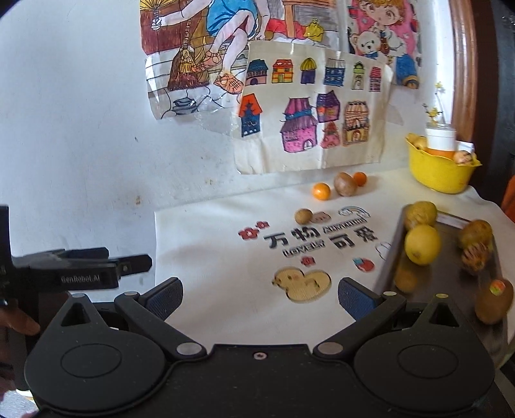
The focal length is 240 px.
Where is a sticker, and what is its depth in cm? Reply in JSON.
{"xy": [301, 288], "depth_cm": 28.5}
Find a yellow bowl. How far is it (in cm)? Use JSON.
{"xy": [438, 173], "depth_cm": 42.6}
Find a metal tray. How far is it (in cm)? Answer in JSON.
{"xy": [444, 276], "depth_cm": 26.7}
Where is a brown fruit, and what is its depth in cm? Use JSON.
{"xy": [346, 186], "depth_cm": 44.8}
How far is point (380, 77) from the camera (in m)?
0.43
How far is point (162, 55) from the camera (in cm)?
30.6
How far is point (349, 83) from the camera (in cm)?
42.6
